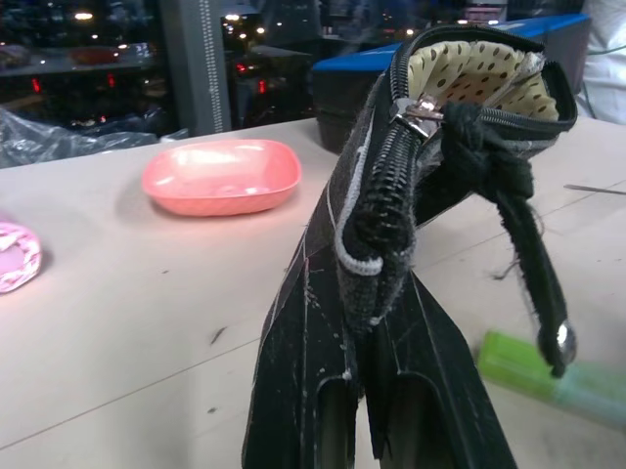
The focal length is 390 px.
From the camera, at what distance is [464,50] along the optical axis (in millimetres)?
110

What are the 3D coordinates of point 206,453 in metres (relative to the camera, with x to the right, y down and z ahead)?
(-0.050, 0.102, 0.177)

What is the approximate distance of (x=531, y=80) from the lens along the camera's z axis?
11.9 centimetres

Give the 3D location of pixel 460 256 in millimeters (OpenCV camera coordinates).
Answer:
(116, 18, 309)

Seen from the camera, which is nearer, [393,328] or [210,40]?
[393,328]

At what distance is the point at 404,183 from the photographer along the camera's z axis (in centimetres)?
6.3

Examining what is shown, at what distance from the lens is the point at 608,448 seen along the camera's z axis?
17.3 centimetres

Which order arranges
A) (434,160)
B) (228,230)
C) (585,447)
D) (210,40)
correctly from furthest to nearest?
(210,40)
(228,230)
(585,447)
(434,160)

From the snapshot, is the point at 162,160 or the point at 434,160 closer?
the point at 434,160

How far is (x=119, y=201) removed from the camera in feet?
1.368

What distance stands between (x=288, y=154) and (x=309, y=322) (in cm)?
39.4

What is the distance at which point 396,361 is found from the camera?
0.059m

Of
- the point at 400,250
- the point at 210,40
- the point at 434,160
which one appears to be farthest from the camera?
the point at 210,40

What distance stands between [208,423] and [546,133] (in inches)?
7.41

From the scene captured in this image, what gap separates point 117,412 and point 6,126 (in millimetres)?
808

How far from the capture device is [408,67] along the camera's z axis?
0.324 feet

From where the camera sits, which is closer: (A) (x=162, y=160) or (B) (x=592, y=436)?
(B) (x=592, y=436)

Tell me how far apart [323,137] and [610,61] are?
72.4 cm

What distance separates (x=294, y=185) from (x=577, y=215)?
27.3 centimetres

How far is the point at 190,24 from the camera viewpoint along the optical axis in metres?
0.692

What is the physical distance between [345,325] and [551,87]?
106 millimetres

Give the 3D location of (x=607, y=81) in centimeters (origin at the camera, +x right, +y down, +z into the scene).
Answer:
(63.3, -33.0, 83.3)

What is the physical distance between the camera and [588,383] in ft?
0.654
